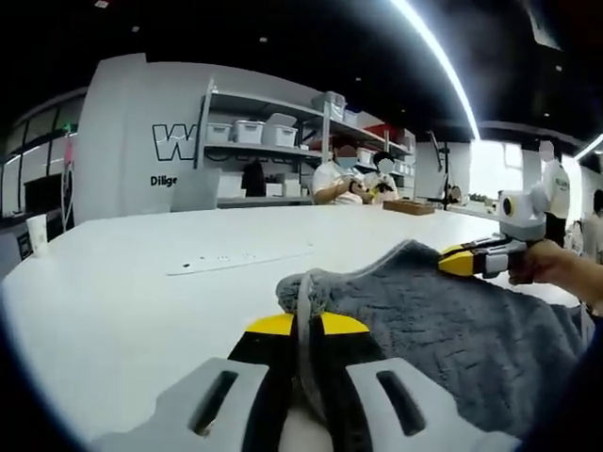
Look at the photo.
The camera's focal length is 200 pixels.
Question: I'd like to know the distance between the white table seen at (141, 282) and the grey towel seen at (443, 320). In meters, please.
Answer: Approximately 0.33 m

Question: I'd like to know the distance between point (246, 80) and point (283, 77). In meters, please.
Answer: Approximately 0.68 m

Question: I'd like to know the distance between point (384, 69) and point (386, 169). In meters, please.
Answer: Approximately 1.92 m

